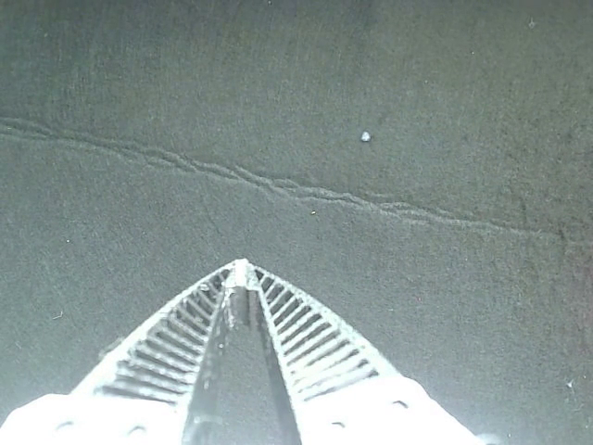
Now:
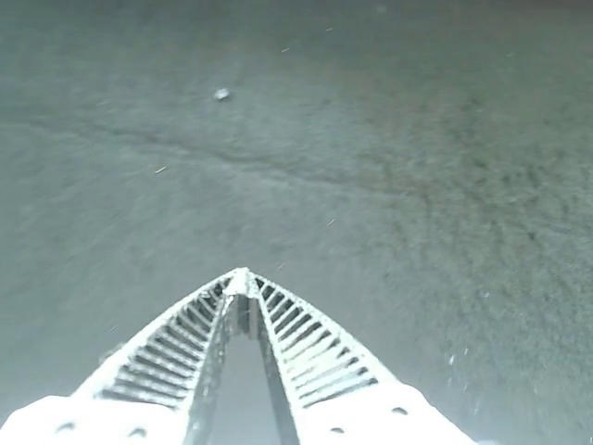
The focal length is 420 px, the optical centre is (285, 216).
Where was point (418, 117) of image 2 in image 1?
out of view
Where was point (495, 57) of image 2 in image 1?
out of view
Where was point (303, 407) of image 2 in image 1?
on the gripper
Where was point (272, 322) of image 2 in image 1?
on the gripper
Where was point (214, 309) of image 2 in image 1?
on the gripper
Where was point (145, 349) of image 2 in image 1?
on the gripper
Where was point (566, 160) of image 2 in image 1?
out of view
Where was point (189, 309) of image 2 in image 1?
on the gripper
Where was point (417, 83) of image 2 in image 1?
out of view
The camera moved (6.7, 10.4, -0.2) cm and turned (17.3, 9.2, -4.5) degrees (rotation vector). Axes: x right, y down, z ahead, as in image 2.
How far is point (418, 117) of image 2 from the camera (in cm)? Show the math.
Same point in image 1: out of view, so can't triangulate
Depth by eye ≈ 33.0 cm
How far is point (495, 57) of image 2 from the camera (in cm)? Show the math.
Same point in image 1: out of view, so can't triangulate
Depth by eye ≈ 33.8 cm
